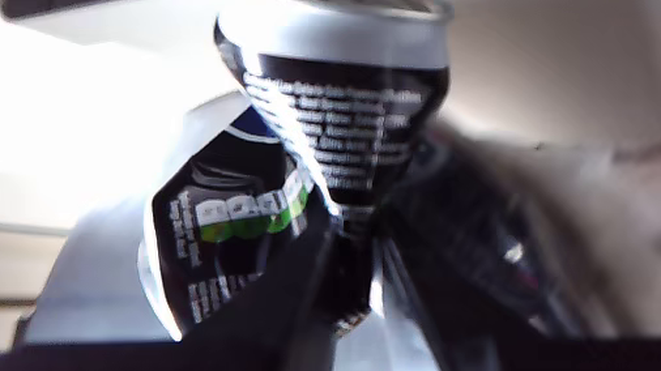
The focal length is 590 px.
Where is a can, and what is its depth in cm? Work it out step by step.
Pixel: (331, 37)
Edges: (220, 11), (423, 123)
Size in pixels = √((423 - 220)² + (123 - 11)²) = 232 px
Actual size ≈ 4.6 cm
Distance from the camera = focal length × actual size / size in pixels = 590 × 4.6 / 232 = 11.7 cm
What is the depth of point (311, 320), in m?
0.092
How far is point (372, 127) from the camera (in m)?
0.112
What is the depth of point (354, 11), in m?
0.108
